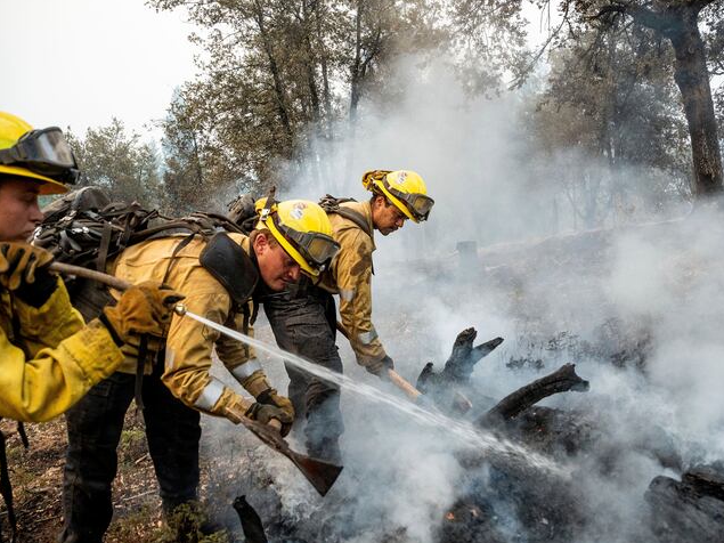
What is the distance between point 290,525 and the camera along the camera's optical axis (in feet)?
10.8

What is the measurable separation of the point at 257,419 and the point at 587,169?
83.5ft

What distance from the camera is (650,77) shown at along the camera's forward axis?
12.1 m

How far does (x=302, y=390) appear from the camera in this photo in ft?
12.9

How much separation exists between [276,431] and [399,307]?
611 centimetres

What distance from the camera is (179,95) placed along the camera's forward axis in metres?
16.2

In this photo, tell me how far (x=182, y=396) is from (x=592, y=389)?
3.62 m

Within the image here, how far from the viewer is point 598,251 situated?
8.48 metres

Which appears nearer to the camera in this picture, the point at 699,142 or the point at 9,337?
the point at 9,337

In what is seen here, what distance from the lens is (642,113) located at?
19.0 meters

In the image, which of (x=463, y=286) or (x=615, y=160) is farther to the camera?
(x=615, y=160)

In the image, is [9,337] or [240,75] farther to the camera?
[240,75]

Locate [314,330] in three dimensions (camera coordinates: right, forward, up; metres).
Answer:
(-0.35, 3.65, -0.44)

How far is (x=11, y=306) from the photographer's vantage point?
1.99 metres

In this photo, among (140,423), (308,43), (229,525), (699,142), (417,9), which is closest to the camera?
(229,525)

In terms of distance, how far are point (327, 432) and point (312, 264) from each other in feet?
4.59

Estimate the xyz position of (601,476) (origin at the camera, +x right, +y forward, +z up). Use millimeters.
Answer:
(1591, 3058, -1359)

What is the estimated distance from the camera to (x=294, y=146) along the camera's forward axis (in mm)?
15531

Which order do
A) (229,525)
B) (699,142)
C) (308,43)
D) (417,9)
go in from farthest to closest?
1. (308,43)
2. (417,9)
3. (699,142)
4. (229,525)

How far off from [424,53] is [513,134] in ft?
57.4

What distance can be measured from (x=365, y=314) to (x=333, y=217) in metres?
0.83

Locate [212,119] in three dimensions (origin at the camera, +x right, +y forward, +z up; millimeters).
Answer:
(-4515, 15177, 4644)

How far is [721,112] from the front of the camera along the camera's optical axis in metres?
16.1
